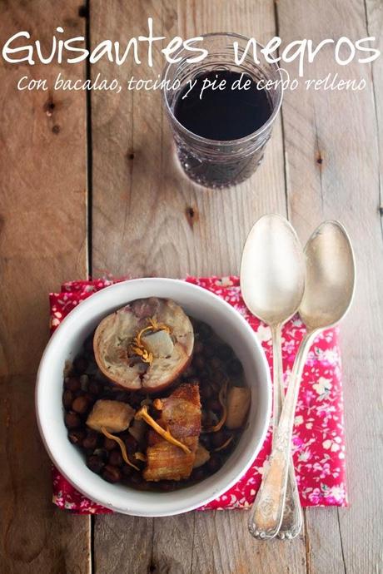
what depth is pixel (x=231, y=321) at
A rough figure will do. 579 mm
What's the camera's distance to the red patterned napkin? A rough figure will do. 620 mm
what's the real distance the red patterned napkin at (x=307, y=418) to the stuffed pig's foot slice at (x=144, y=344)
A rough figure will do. 115 mm
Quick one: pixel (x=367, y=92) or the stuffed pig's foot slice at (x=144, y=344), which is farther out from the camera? pixel (x=367, y=92)
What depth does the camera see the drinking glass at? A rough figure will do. 615 mm
